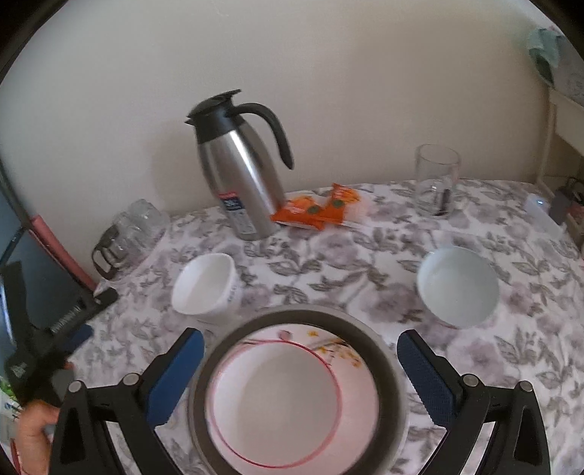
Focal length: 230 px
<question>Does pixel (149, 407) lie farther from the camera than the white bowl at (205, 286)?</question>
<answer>no</answer>
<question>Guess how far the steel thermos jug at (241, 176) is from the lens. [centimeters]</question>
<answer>around 36.8 centimeters</answer>
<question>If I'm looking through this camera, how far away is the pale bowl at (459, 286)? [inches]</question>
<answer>around 9.6 inches</answer>
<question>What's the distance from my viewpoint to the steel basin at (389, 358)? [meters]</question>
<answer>around 0.182 meters</answer>
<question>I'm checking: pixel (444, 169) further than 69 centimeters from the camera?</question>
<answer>no</answer>
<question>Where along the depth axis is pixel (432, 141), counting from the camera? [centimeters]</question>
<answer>around 41.6 centimeters</answer>
